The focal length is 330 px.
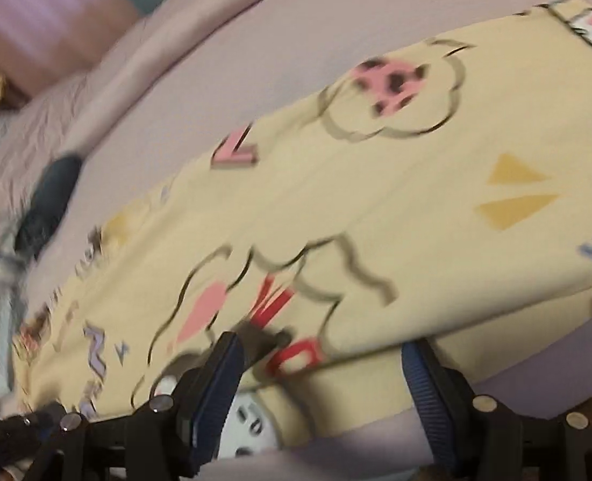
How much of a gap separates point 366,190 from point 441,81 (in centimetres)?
6.1

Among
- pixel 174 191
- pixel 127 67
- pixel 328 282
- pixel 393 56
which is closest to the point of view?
pixel 328 282

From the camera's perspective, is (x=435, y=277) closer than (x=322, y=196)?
Yes

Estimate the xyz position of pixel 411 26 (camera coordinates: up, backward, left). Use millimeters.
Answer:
(133, -163, -67)

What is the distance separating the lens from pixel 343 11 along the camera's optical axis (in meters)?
0.220

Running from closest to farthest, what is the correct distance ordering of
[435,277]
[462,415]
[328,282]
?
[462,415] → [435,277] → [328,282]

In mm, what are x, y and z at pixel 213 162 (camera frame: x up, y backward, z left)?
(46, -188, 49)

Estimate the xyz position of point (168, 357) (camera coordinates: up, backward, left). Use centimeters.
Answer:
(-5.6, -14.5, 6.3)

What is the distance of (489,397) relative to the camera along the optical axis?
0.065 metres

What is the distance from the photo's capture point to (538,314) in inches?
2.93

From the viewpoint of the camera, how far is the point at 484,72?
11.2 cm

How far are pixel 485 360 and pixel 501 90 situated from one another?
10.4 cm

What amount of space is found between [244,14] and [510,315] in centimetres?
50.9

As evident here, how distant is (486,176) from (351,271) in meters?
0.056

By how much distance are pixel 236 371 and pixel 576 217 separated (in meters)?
0.116

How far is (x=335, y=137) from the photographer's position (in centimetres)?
14.1

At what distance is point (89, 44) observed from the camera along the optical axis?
1.099 meters

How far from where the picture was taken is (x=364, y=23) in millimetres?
192

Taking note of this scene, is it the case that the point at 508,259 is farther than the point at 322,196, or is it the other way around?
the point at 322,196

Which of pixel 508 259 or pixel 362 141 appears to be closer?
pixel 508 259

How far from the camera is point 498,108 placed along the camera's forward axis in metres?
0.102

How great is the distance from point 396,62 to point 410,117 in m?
0.044

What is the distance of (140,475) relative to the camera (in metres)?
0.048
